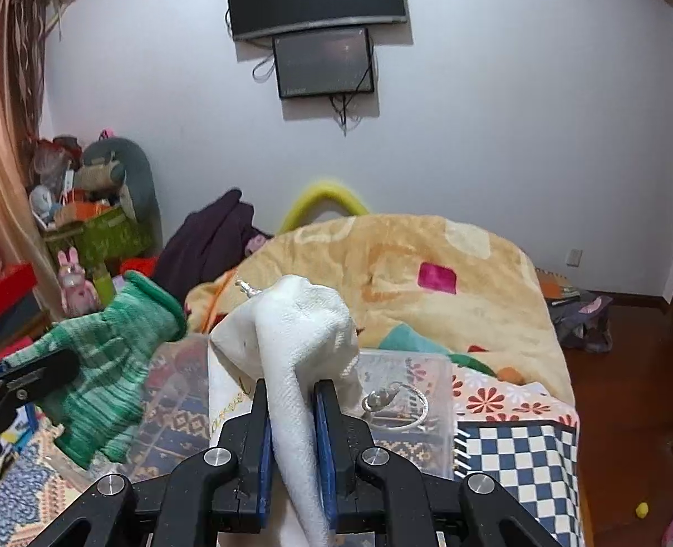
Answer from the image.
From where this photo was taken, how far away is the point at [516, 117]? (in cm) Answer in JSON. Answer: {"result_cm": 123.8}
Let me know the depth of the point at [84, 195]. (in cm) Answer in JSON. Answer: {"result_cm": 137.5}
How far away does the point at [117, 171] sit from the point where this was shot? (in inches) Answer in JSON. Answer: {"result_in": 55.3}
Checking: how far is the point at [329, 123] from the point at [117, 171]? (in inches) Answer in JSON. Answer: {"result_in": 41.4}
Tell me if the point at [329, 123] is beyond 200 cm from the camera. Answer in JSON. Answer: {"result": false}
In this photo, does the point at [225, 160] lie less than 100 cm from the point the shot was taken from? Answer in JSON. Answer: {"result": false}
